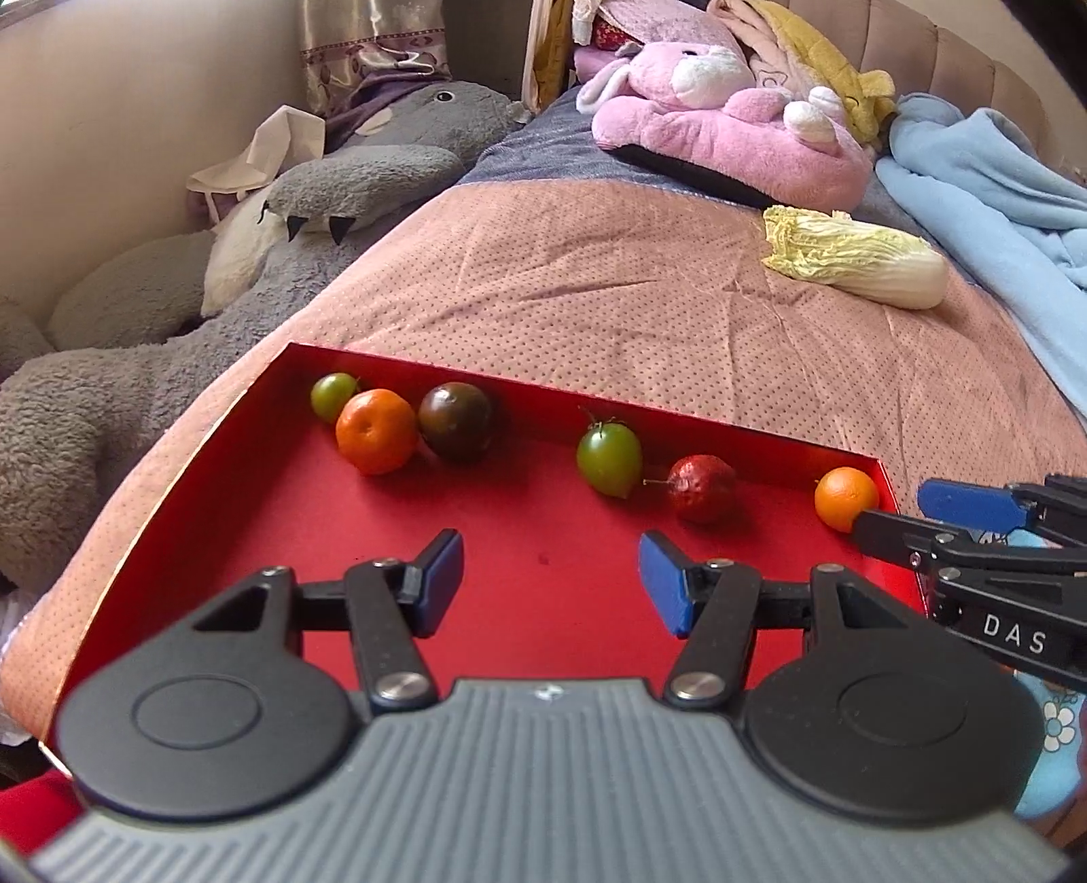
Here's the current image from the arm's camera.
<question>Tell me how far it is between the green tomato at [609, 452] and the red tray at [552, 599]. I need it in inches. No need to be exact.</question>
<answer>Straight line: 3 inches.</answer>
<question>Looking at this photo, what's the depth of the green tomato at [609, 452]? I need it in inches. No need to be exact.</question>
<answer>The green tomato at [609, 452] sits about 9 inches away.</answer>
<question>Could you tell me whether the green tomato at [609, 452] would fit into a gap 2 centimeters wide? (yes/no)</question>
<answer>No.</answer>
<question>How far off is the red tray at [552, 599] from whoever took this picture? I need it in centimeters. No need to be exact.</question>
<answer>Close to 20 centimeters.</answer>
